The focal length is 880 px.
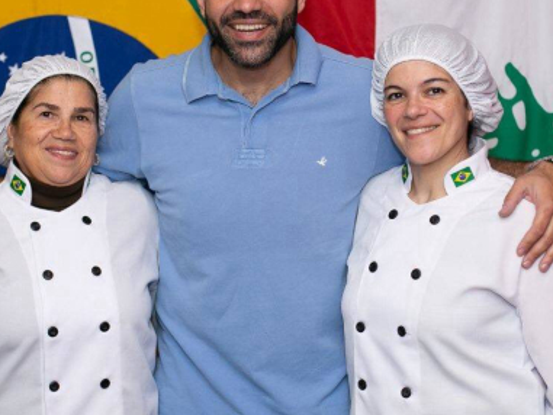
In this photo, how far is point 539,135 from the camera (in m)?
2.72

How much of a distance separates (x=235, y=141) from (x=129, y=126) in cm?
29

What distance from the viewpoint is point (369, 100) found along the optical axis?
2.10 metres

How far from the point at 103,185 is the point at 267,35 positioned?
52 cm

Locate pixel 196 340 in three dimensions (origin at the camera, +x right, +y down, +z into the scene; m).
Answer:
(-0.19, 0.32, 2.07)

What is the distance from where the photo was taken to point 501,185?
183 centimetres

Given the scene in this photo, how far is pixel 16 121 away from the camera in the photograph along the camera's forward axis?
1.96 m

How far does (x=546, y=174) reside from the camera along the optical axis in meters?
1.83

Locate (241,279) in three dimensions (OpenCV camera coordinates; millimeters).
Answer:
(-80, 166, 2017)

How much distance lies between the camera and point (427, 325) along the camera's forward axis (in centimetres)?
175

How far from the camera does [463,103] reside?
6.00 feet

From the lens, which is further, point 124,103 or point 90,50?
point 90,50

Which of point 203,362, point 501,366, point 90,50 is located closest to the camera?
point 501,366

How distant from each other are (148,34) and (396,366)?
1.37 meters

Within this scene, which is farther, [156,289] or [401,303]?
[156,289]

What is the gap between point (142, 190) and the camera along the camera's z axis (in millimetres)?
2138

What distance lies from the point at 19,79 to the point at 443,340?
107 cm

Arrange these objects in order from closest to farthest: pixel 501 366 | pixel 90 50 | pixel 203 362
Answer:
1. pixel 501 366
2. pixel 203 362
3. pixel 90 50

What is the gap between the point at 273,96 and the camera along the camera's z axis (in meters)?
2.06

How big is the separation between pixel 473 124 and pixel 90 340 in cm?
96

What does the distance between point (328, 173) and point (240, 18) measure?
411 mm

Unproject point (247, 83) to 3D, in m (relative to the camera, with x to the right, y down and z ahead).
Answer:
(-0.07, -0.30, 2.09)

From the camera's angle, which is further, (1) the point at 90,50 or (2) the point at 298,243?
(1) the point at 90,50
